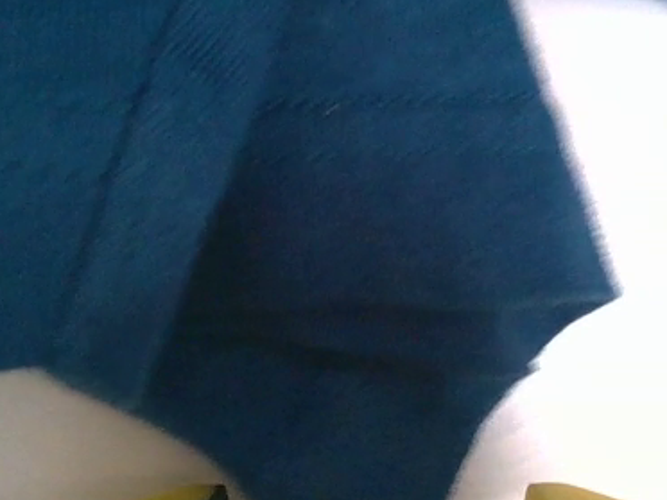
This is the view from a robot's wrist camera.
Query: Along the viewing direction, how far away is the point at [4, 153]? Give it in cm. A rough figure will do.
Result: 8 cm
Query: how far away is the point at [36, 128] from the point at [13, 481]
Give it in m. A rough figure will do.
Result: 0.04 m
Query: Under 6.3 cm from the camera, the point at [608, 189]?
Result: No
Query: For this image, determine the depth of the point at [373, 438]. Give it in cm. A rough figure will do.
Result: 9 cm
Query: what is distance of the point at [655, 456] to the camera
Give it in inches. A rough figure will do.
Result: 4 in
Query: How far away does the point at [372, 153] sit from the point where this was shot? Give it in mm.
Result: 85 mm
